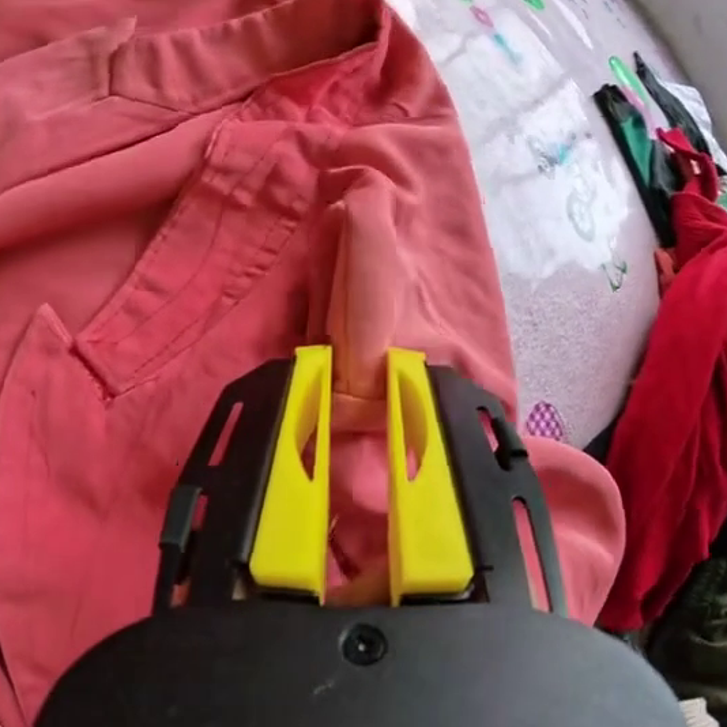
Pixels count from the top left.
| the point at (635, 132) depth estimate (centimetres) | 40 |
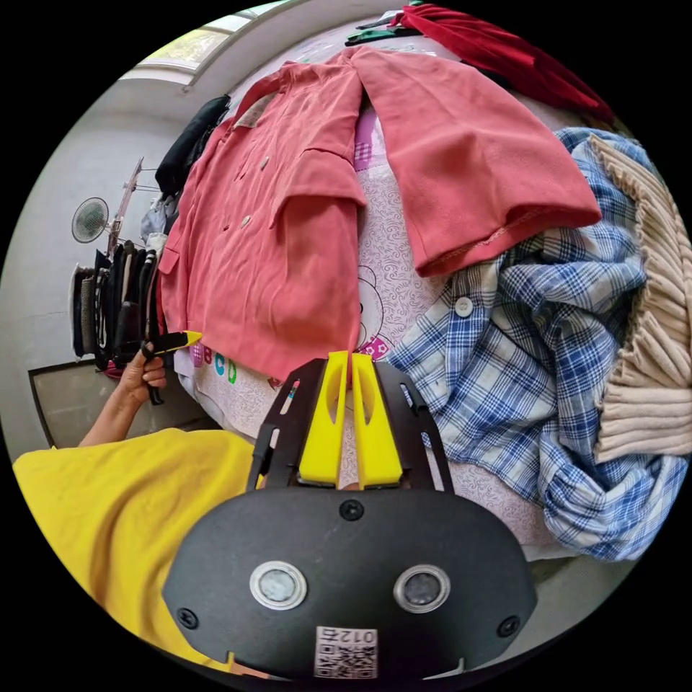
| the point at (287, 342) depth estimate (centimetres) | 19 |
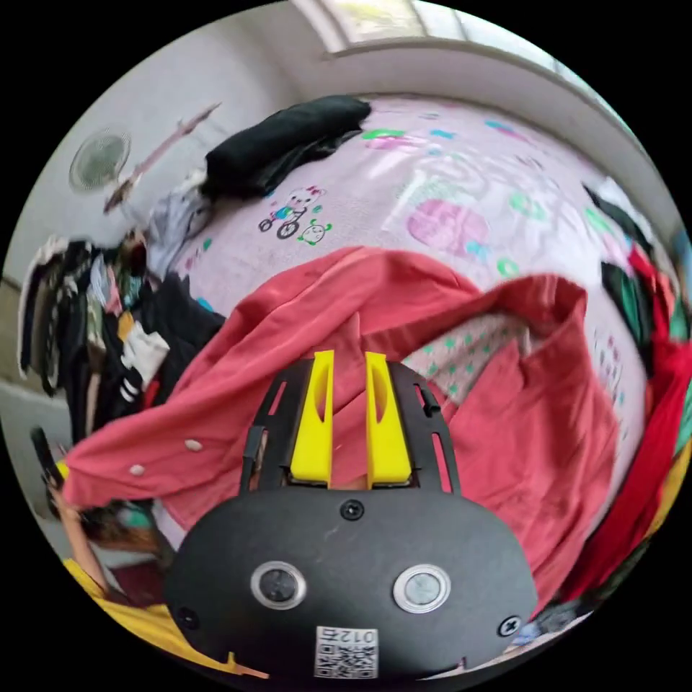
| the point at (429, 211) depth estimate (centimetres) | 26 |
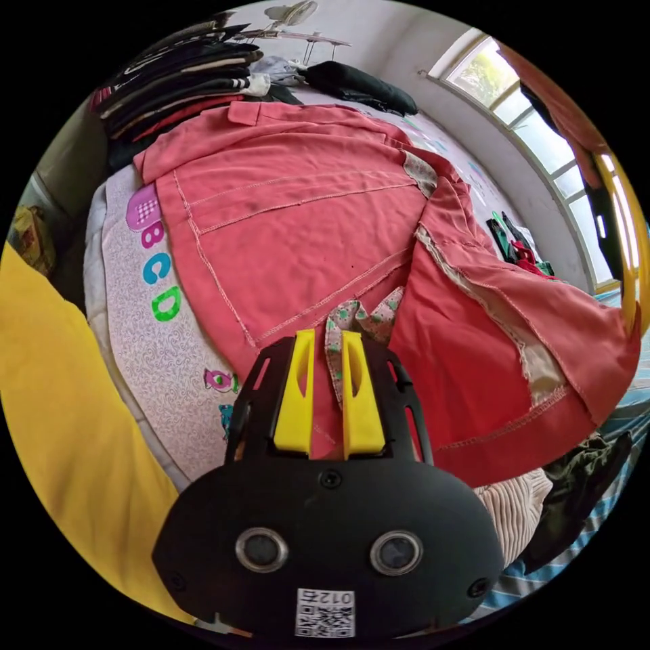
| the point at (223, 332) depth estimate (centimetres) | 17 |
